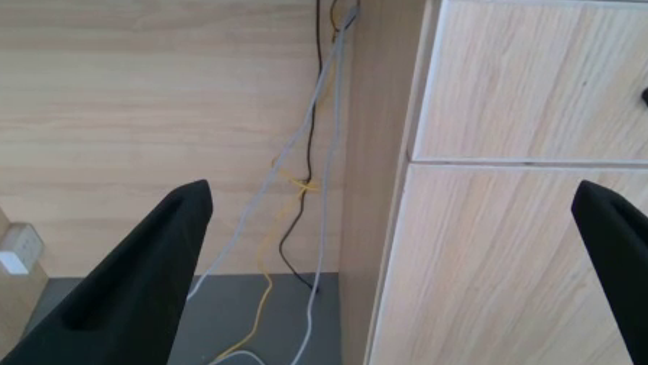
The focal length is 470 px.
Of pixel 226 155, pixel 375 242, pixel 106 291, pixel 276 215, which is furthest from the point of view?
pixel 276 215

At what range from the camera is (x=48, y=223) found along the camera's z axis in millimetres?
1062

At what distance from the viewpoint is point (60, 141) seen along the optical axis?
0.919 metres

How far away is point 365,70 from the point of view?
57.8 cm

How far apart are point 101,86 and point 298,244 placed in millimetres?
519

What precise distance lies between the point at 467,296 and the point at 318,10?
0.473 meters

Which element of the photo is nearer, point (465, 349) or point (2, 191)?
point (465, 349)

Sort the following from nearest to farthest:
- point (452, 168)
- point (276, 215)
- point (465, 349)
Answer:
point (452, 168)
point (465, 349)
point (276, 215)

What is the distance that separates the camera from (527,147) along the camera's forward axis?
1.211 ft

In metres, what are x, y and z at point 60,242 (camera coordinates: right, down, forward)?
(-0.584, 0.137, 1.105)

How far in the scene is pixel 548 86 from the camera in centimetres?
32.7

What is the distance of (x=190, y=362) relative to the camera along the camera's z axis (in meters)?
1.057

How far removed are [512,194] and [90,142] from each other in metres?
0.786

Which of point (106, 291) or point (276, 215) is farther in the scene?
point (276, 215)

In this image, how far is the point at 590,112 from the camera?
34.4 centimetres

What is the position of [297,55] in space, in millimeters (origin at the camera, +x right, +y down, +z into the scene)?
(-41, -200, 791)

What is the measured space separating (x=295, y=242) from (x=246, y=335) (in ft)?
0.784

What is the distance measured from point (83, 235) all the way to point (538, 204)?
3.288 feet

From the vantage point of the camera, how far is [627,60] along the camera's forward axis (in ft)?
1.024

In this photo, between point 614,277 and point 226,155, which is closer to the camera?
point 614,277

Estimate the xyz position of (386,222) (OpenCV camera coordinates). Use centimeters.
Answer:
(5.9, 3.9, 44.2)

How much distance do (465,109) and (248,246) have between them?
34.10 inches

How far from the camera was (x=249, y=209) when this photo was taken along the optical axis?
3.432ft
